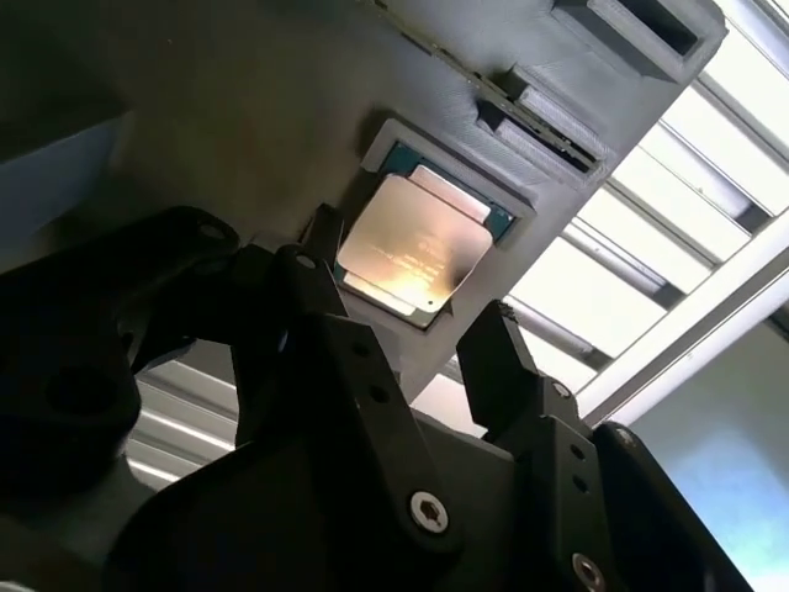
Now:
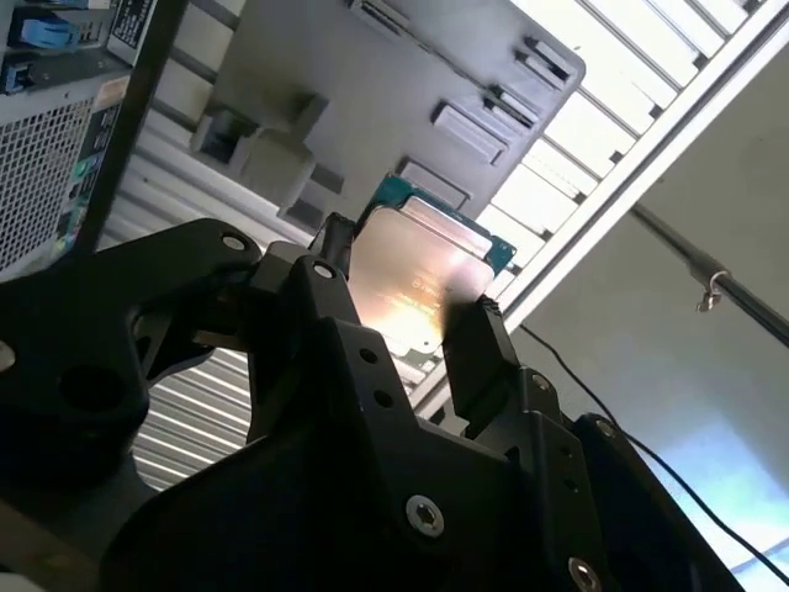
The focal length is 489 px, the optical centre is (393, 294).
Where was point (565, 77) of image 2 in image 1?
[683, 46]
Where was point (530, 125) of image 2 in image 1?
[589, 165]
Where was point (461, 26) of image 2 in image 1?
out of view
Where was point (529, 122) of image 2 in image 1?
[587, 159]
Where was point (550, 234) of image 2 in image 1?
[607, 359]
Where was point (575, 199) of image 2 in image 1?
[660, 299]
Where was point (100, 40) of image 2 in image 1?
out of view
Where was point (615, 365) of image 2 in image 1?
hidden
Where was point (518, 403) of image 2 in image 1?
on the gripper
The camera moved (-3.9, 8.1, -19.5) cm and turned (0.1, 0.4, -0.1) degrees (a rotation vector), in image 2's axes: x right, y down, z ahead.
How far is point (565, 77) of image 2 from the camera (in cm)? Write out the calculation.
Match in image 1: (683, 46)
Lens distortion: small
Corrected for the turn = (683, 46) rotated by (-0.1, -0.4, 0.1) degrees = (679, 49)
Shift in x = 679 - 565 = 114 px
Pixels from centre = 679 - 393 = 286 px
Depth = (focal length * move right - pixels from centre * move ahead) / shift = (489 * (-3.9) - 286 * (-19.5)) / 114 = (-1907.1 - (-5577)) / 114 = 3669.9 / 114 = 32.2 cm
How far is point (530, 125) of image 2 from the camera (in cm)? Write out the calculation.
Match in image 1: (589, 165)
Lens distortion: small
Corrected for the turn = (589, 165) rotated by (-0.1, -0.4, 0.1) degrees = (585, 167)
Shift in x = 585 - 530 = 55 px
Pixels from centre = 585 - 393 = 192 px
Depth = (focal length * move right - pixels from centre * move ahead) / shift = (489 * (-3.9) - 192 * (-19.5)) / 55 = (-1907.1 - (-3744)) / 55 = 1836.9 / 55 = 33.4 cm
